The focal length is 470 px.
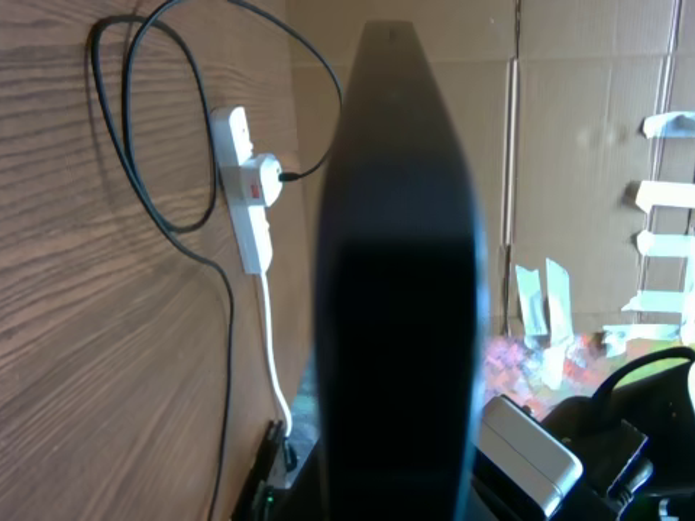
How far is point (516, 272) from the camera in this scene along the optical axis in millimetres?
1046

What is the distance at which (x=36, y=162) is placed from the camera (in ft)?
0.907

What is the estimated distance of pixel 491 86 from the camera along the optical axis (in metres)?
0.920

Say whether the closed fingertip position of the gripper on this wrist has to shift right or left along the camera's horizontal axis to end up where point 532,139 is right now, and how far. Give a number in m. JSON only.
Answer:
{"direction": "right", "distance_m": 0.377}

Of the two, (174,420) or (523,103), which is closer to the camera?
(174,420)

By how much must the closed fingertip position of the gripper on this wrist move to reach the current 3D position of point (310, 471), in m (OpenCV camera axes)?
(-0.014, 0.003, -0.013)

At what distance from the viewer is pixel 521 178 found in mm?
976

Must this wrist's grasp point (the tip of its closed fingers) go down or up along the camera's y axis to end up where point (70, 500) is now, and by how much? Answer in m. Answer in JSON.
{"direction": "down", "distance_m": 0.108}

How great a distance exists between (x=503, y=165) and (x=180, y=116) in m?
0.713

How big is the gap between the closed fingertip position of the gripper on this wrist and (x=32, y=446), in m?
0.253

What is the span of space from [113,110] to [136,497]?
0.927ft

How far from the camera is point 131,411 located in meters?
0.357

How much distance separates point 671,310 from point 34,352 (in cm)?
122.3

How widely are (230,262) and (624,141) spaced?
0.842 metres

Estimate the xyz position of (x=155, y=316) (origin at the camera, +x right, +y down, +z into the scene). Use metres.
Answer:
(-0.155, 0.045, 0.398)

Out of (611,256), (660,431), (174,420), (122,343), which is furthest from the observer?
(611,256)

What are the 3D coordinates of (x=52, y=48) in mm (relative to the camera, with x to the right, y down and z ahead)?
(-173, -125, 293)

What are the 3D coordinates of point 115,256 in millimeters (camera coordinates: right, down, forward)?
(-162, -3, 345)

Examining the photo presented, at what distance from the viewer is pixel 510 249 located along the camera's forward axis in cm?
102.9

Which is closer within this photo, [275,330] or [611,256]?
[275,330]

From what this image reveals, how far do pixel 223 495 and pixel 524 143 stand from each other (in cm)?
83.0

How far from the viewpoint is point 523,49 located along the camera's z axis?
89.3 centimetres

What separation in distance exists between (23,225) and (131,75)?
0.161m

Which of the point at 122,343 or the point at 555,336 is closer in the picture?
the point at 122,343

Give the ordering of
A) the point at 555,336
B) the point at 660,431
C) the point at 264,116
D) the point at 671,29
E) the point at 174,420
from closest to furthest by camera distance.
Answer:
the point at 660,431, the point at 174,420, the point at 264,116, the point at 671,29, the point at 555,336

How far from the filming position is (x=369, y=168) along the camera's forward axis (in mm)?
55

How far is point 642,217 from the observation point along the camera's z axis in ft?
3.219
